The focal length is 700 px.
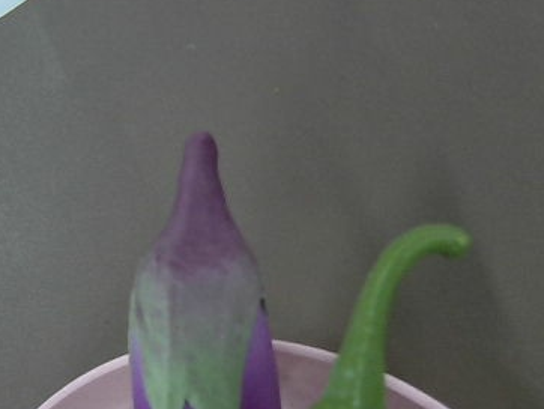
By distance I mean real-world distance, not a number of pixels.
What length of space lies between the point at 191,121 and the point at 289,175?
0.04 meters

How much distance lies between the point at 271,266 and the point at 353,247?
0.088ft

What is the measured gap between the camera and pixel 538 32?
0.696 feet

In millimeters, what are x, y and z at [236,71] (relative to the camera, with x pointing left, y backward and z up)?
(12, -235, 44)

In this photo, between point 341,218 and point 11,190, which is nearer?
point 341,218

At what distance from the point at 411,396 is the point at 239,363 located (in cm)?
5.9

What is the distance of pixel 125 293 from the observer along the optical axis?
237 millimetres

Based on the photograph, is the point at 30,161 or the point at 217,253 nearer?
the point at 217,253

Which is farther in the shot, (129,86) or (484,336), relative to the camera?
(129,86)

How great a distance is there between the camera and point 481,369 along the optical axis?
204mm

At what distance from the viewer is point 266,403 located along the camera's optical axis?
0.493ft

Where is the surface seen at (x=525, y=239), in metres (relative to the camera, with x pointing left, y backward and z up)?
(-0.072, -0.207, -0.010)

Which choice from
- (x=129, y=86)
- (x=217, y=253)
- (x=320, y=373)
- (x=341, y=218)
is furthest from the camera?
(x=129, y=86)

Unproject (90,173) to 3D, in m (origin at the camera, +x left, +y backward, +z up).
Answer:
(0.064, -0.245, 0.011)

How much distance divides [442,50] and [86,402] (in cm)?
15.4

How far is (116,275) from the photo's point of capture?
239 mm

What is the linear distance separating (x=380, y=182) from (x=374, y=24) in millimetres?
49

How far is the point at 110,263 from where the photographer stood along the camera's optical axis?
0.788 feet

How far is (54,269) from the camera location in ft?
0.81

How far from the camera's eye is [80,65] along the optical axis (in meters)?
0.25

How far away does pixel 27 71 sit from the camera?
0.838 feet

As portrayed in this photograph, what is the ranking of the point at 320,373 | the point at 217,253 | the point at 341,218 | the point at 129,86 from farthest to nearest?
the point at 129,86, the point at 341,218, the point at 320,373, the point at 217,253

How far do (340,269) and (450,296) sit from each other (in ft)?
0.11
